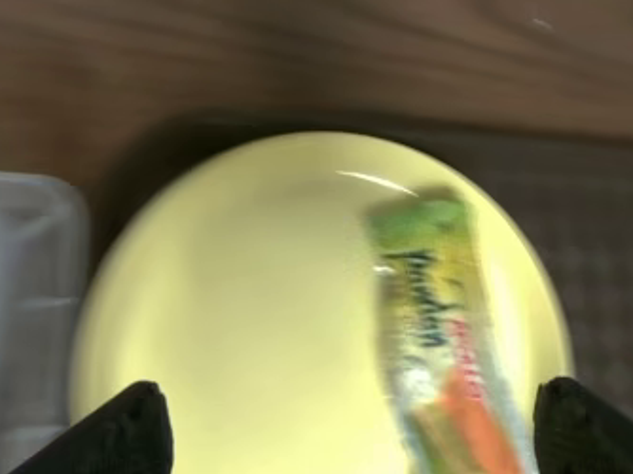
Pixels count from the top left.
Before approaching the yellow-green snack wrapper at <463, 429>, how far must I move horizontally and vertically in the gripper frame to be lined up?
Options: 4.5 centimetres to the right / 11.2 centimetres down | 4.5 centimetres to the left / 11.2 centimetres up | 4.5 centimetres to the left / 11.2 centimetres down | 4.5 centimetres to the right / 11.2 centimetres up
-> 4.5 centimetres to the right / 11.2 centimetres down
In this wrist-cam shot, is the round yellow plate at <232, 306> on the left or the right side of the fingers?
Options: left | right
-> left
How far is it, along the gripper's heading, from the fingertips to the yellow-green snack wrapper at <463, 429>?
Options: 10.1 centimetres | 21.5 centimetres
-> 10.1 centimetres
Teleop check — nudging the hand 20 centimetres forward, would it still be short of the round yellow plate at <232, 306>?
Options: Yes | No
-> No
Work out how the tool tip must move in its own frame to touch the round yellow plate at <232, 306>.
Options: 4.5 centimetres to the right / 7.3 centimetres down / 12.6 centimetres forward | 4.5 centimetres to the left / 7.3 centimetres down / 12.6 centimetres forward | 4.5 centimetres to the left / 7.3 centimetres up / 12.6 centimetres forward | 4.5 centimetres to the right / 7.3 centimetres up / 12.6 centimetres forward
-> 4.5 centimetres to the left / 7.3 centimetres down / 12.6 centimetres forward
